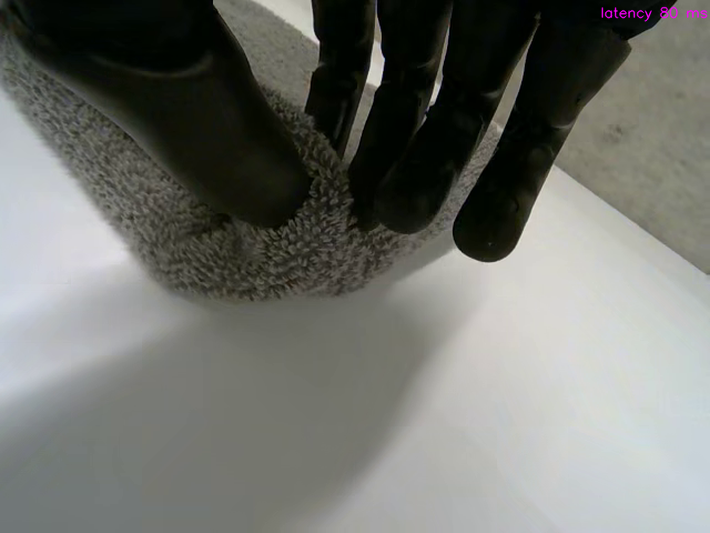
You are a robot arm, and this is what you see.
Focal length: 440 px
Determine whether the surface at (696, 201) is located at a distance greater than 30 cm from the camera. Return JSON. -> {"value": true}
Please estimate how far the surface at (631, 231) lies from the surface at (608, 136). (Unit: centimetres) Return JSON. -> {"value_cm": 13.6}
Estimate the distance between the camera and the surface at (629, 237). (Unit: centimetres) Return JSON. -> {"value_cm": 48.9}
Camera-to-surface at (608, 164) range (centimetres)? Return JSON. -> {"value_cm": 56.6}
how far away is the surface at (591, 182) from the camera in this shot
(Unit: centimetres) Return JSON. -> {"value_cm": 58.3}
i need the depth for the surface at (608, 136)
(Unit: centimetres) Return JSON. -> {"value_cm": 55.8}
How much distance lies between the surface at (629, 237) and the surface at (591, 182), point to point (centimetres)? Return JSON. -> {"value_cm": 12.2}
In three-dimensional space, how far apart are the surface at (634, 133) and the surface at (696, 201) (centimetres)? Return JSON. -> {"value_cm": 11.0}
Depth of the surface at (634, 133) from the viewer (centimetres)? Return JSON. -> {"value_cm": 54.3}
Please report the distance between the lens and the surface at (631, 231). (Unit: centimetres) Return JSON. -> {"value_cm": 50.9}
